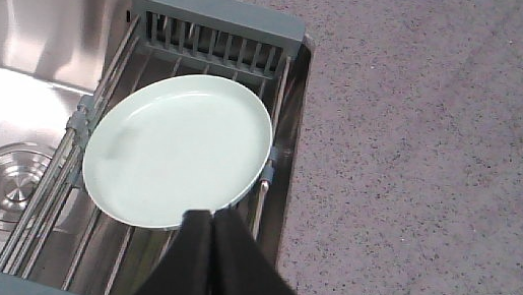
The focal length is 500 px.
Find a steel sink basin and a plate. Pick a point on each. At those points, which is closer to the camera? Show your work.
Steel sink basin: pixel (2, 39), depth ≈ 66.5 cm
Plate: pixel (185, 145), depth ≈ 48.9 cm
Depths: 48.9 < 66.5
Closer to the camera: plate
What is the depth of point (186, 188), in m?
0.45
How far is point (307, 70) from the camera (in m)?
0.53
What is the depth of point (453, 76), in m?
0.53
